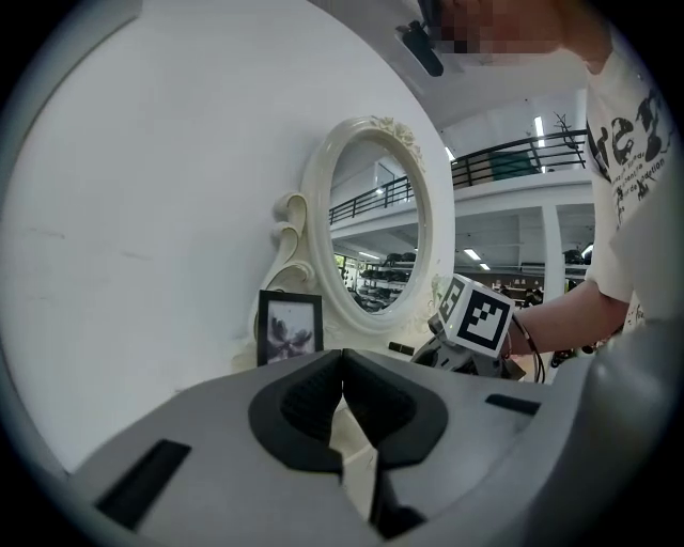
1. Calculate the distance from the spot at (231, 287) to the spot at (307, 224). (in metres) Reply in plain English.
Somewhere around 0.192 metres.
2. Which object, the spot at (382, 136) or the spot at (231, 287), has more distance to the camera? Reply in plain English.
The spot at (382, 136), it's more distant.
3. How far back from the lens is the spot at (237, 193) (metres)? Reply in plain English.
About 0.270 metres.
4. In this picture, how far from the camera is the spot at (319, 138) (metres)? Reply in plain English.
Somewhere near 0.353 metres.
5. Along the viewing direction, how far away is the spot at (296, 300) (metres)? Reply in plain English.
Its depth is about 0.280 metres.
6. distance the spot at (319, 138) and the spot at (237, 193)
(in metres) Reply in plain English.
Roughly 0.260 metres in a straight line.
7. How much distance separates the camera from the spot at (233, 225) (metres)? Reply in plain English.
Estimated at 0.272 metres.
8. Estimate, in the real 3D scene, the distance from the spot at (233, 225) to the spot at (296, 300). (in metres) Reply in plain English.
It comes to 0.191 metres.
